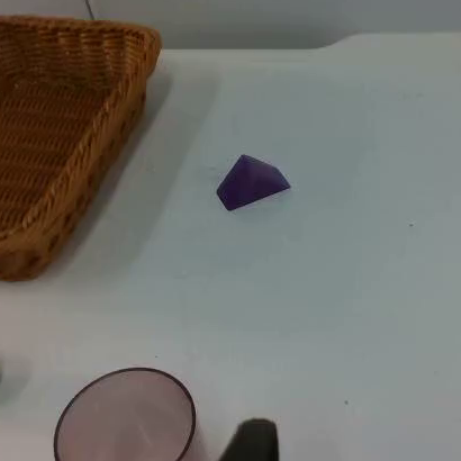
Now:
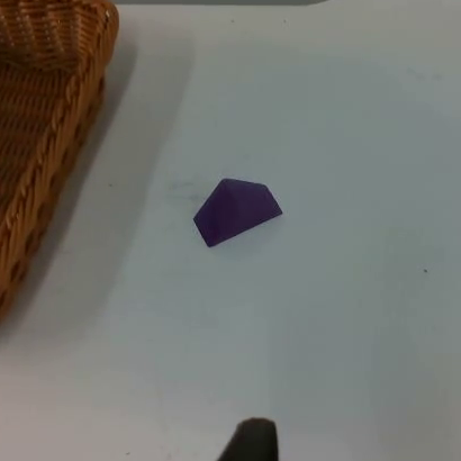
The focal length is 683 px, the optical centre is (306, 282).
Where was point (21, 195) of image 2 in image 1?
[79, 152]
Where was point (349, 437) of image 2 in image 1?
[346, 343]
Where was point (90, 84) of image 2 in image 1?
[136, 85]
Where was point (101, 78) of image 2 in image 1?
[144, 90]
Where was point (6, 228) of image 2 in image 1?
[66, 174]
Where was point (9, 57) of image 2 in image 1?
[68, 81]
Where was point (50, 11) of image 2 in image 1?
[104, 40]
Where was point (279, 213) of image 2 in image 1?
[287, 187]
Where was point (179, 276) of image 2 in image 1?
[203, 232]
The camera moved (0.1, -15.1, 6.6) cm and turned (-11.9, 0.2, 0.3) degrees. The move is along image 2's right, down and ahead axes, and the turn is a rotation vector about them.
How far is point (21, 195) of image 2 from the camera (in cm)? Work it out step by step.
In image 1: (79, 152)
Lens distortion: small
Without the rotation = (79, 152) rotated by (11.9, -0.2, -0.3) degrees = (60, -2)
Parallax in y = -2 - 195 = -197 px
Pixels from centre = -2 - 282 = -284 px
Depth = (focal length * move down - pixels from centre * move ahead) / parallax = (683 * (-15.1) - (-284) * 6.6) / (-197) = (-10313.3 - (-1874.4)) / (-197) = -8438.9 / (-197) = 42.8 cm
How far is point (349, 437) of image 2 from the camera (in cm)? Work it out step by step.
In image 1: (346, 343)
Lens distortion: small
Without the rotation = (346, 343) rotated by (11.9, -0.2, -0.3) degrees = (344, 200)
Parallax in y = 200 - 437 = -237 px
Pixels from centre = 200 - 282 = -82 px
Depth = (focal length * move down - pixels from centre * move ahead) / parallax = (683 * (-15.1) - (-82) * 6.6) / (-237) = (-10313.3 - (-541.2)) / (-237) = -9772.1 / (-237) = 41.2 cm
